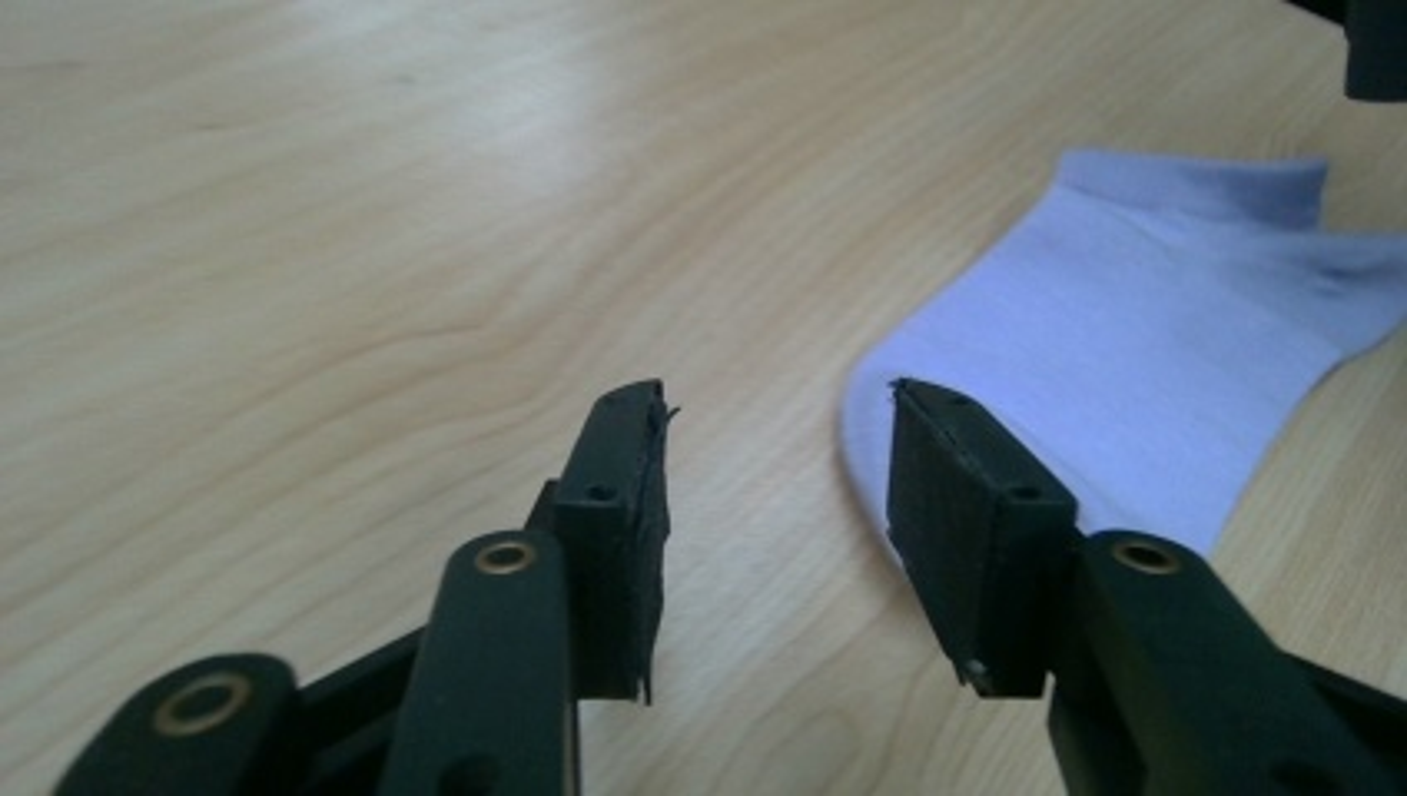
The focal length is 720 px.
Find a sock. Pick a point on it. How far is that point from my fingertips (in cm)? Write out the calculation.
Where the fingertips would meet: pixel (765, 446), depth: about 11.4 cm
Sock: pixel (1139, 330), depth: about 18.5 cm
Forward = object depth - fingertip depth = 18.5 - 11.4 = 7.1 cm
Right of the fingertips: about 10.3 cm
Down from the fingertips: about -2.5 cm
Straight-line distance = sqrt(forward^2 + right^2 + down^2) = sqrt(7.1^2 + 10.3^2 + (-2.5)^2) = 12.8 cm
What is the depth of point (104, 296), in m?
0.17
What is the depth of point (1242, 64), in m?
0.26
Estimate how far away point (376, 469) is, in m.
0.15
